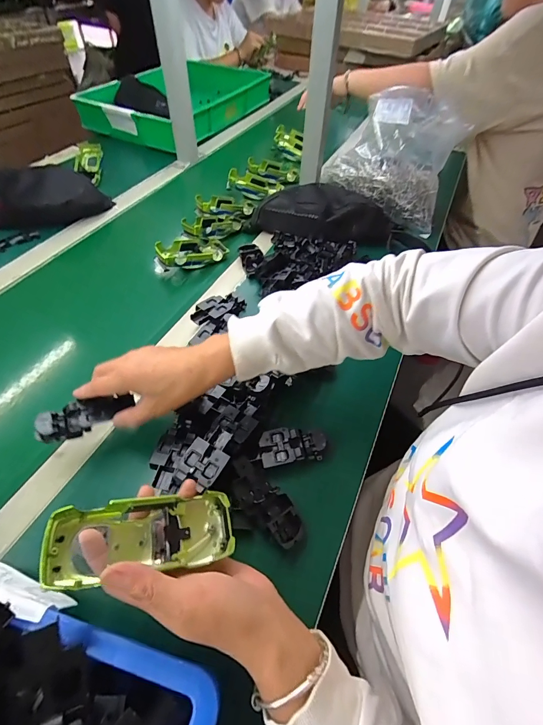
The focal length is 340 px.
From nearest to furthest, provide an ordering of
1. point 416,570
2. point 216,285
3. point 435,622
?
point 435,622 → point 416,570 → point 216,285

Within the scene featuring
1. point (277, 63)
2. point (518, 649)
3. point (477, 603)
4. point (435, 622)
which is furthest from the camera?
point (277, 63)

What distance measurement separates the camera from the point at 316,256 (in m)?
0.637

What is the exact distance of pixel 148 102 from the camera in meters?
1.057

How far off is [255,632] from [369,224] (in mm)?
671

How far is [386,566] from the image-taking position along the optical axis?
314 mm

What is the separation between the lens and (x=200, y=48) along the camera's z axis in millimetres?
1415

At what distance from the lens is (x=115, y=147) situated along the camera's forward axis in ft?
3.398

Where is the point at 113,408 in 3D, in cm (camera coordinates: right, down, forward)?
(-18.0, 5.3, 39.0)

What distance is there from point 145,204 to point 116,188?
0.361m

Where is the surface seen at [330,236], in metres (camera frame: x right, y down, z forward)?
(0.116, -0.249, 0.678)

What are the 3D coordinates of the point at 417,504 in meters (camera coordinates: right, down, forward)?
(0.115, 0.112, 0.271)

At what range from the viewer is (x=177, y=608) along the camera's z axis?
223mm

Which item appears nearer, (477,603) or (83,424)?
(477,603)

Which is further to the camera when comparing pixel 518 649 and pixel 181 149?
pixel 181 149

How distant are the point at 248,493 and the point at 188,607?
0.152 m

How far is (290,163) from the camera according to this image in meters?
0.968

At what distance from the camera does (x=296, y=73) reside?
154.8 cm

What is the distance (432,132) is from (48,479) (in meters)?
1.010

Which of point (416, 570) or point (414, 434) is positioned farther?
point (414, 434)

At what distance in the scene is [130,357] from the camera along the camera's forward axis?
1.214 feet

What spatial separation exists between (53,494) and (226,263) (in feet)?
1.502

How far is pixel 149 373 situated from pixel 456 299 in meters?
0.289
